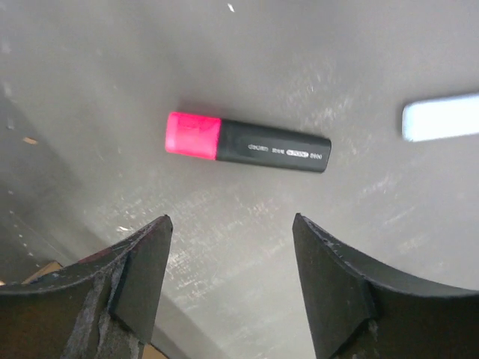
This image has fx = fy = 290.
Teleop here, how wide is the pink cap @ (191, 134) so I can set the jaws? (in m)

0.033 m

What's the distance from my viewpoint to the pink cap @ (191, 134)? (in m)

0.185 m

